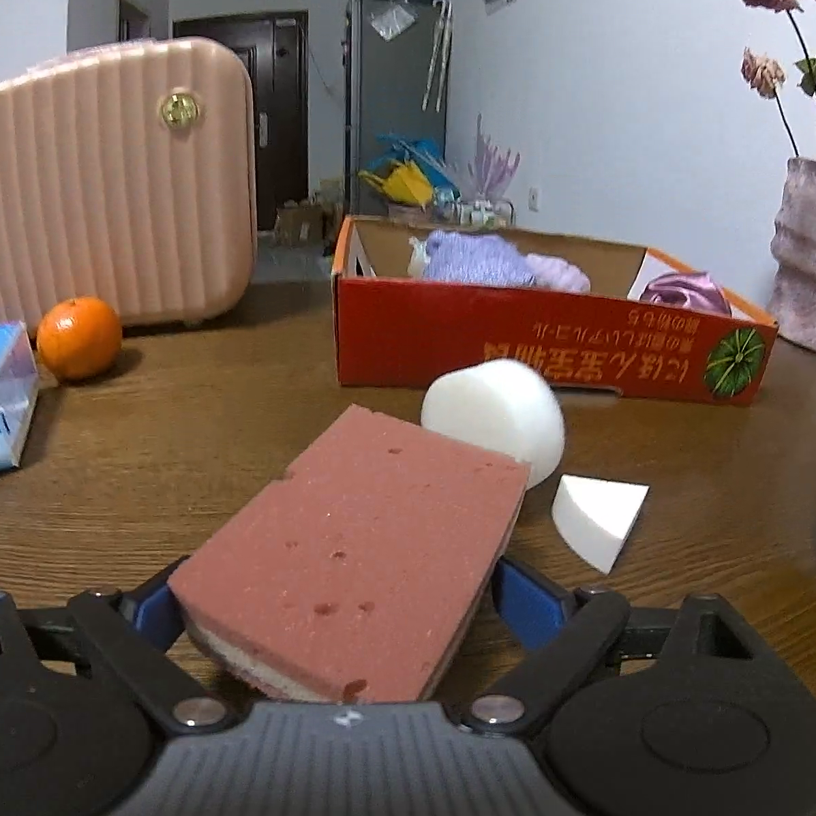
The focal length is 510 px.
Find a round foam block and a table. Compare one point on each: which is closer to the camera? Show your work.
Round foam block: at (496, 418), depth ≈ 19.0 cm
Table: at (148, 459), depth ≈ 24.9 cm
Comparison: 19.0 < 24.9
Answer: round foam block
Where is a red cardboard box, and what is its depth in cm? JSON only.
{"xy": [490, 343], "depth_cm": 29.1}
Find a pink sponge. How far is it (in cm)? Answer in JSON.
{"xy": [360, 555], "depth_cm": 12.5}
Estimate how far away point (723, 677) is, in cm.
5.5
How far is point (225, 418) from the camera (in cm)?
28.3
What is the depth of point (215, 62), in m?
0.277
